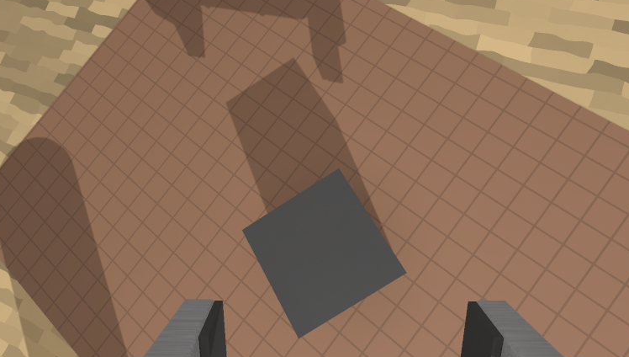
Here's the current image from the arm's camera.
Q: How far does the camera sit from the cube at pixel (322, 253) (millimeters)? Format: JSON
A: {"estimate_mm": 152}
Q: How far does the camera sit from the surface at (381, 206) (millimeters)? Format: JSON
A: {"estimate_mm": 204}
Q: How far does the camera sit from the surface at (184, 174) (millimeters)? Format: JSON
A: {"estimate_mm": 232}
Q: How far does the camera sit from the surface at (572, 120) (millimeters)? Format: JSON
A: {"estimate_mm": 195}
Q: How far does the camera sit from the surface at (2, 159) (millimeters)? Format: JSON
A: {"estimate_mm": 265}
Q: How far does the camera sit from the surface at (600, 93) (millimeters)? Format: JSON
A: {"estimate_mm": 195}
